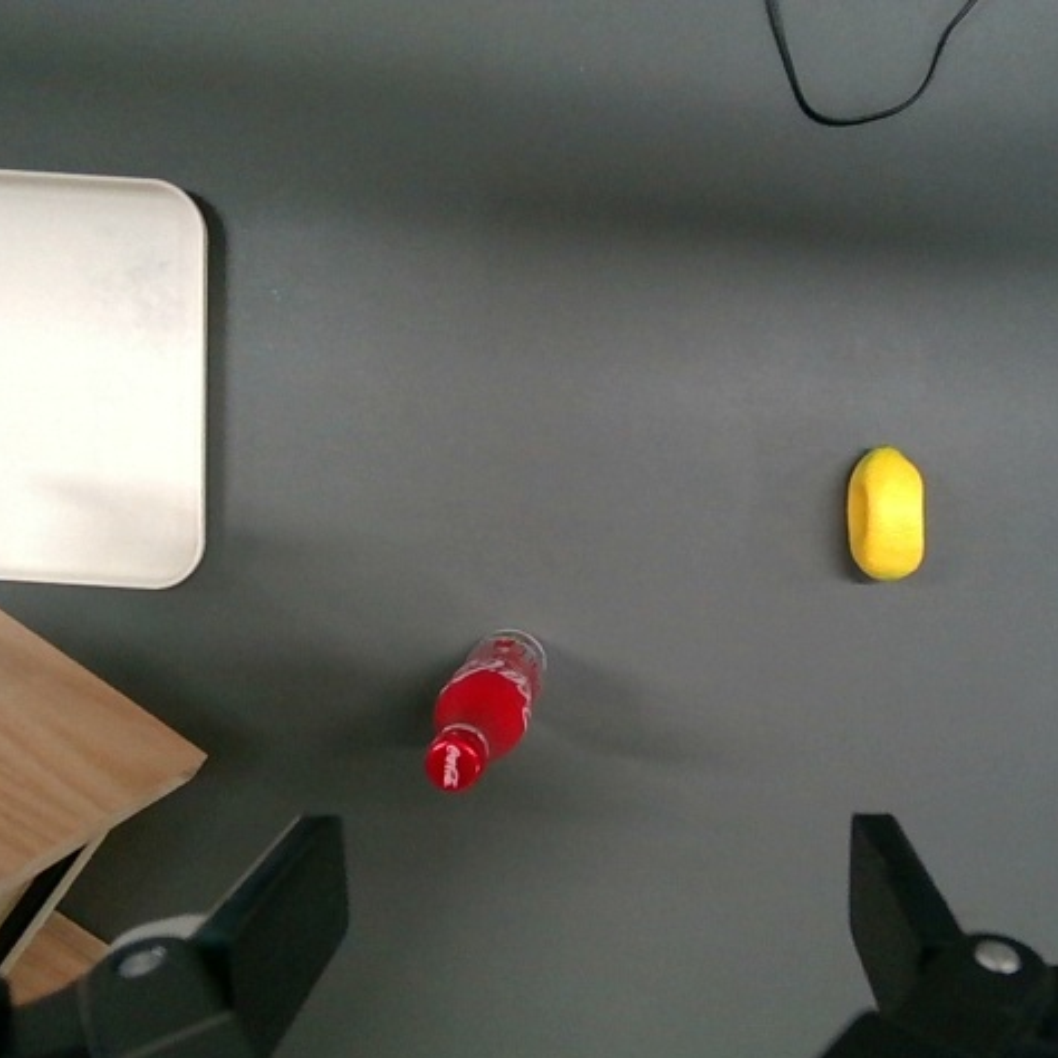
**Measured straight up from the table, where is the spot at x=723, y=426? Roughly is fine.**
approx. 0.00 m

